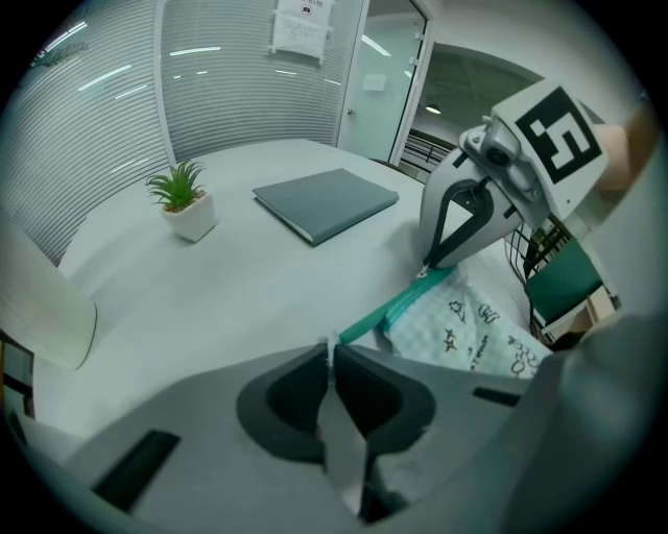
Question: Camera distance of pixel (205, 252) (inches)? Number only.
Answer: 5.8

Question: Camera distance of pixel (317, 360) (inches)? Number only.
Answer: 3.5

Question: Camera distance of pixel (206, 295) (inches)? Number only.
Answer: 4.6

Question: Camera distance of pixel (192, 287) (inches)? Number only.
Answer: 4.7

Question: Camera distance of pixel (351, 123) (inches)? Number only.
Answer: 63.5

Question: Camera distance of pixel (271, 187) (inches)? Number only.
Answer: 8.9

